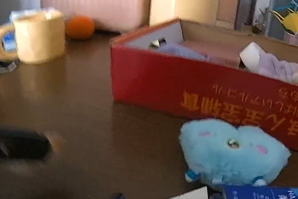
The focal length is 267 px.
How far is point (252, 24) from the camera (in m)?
4.157
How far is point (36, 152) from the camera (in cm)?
13.7
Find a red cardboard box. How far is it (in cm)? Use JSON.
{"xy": [242, 111], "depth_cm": 25.9}
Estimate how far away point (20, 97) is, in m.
0.309
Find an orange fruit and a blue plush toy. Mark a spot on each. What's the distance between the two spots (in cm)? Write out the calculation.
Orange fruit: pixel (79, 27), depth: about 52.4 cm
Blue plush toy: pixel (230, 155), depth: about 18.6 cm
Difference across the image: about 34.4 cm
Depth difference = 52.4 - 18.6 = 33.8 cm
Total distance = sqrt(difference across the image^2 + depth difference^2) = sqrt(34.4^2 + 33.8^2) = 48.2 cm
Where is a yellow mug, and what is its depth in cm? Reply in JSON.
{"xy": [39, 39], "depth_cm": 39.9}
